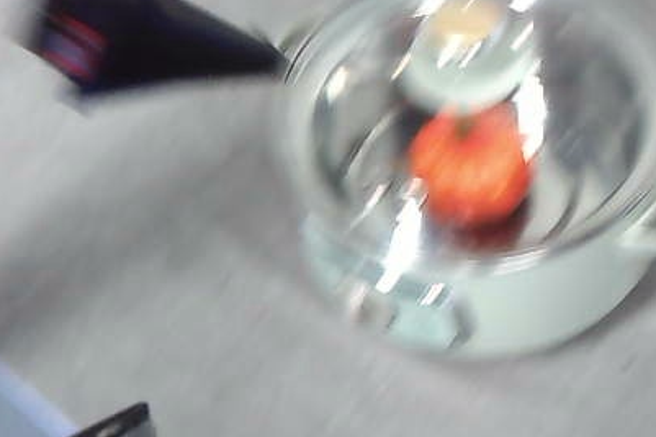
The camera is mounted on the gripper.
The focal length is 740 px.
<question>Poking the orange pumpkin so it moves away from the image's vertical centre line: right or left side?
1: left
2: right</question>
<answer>1: left</answer>
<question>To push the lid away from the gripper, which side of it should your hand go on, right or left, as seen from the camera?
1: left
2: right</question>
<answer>1: left</answer>
